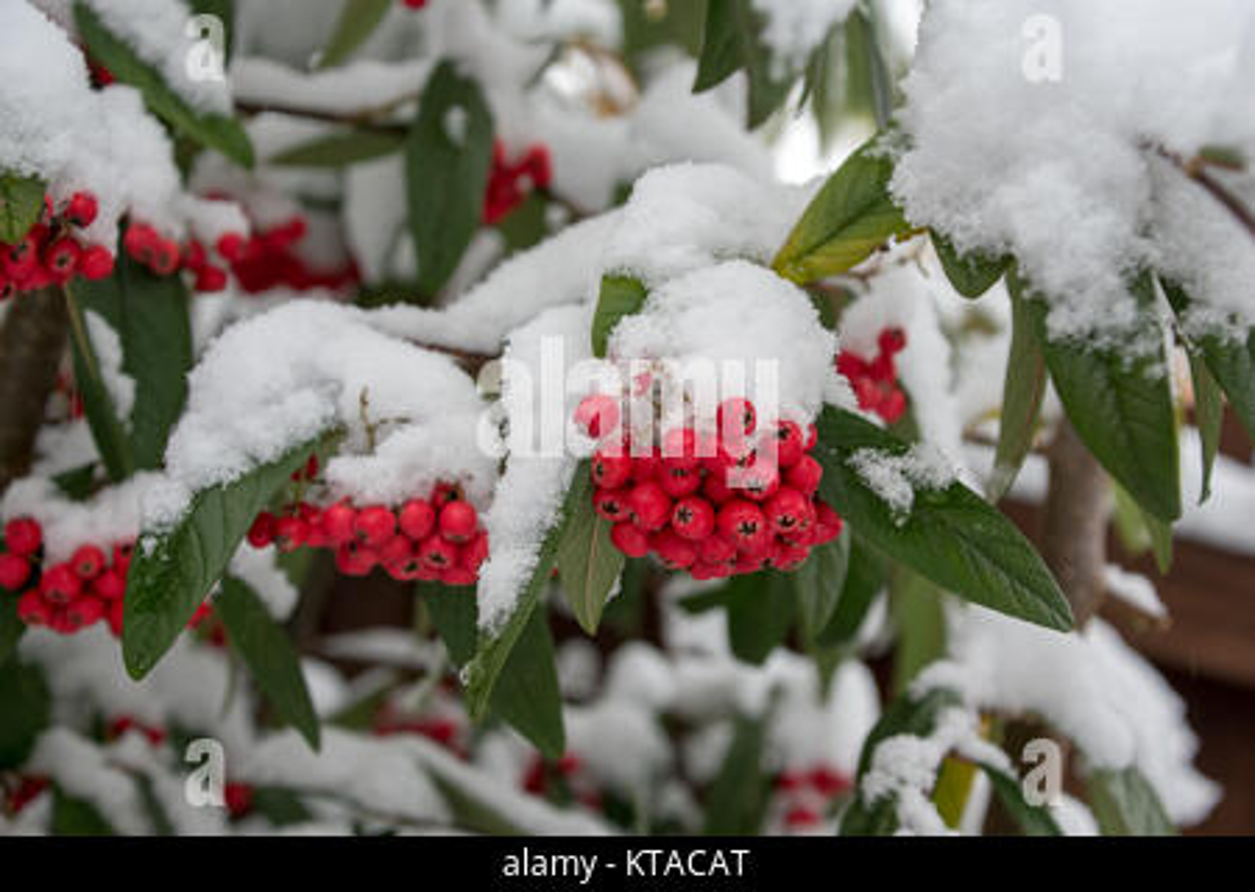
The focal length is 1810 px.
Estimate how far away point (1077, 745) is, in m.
0.580
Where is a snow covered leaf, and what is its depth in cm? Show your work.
Position in the image: (938, 531)
Endpoints: (818, 444), (1069, 625)
Size in the image = √((1069 - 818)² + (625 - 444)²) = 309 px
Actual size ≈ 7.0 cm
Depth = focal length × actual size / size in the image = 1810 × 7.0 / 309 = 41.0 cm
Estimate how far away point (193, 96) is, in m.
0.487
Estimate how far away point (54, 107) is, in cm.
46.0
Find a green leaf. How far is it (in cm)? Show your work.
Position in the image: (522, 609)
Endpoints: (469, 712), (587, 461)
Size in the image = √((587 - 469)² + (712 - 461)²) = 277 px
Actual size ≈ 6.0 cm
Depth = focal length × actual size / size in the image = 1810 × 6.0 / 277 = 39.2 cm
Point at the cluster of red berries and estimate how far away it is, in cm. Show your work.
Position in the image: (709, 491)
Endpoints: (592, 469), (840, 519)
Size in the image = √((840 - 592)² + (519 - 469)²) = 253 px
Actual size ≈ 5.6 cm
Depth = focal length × actual size / size in the image = 1810 × 5.6 / 253 = 40.1 cm
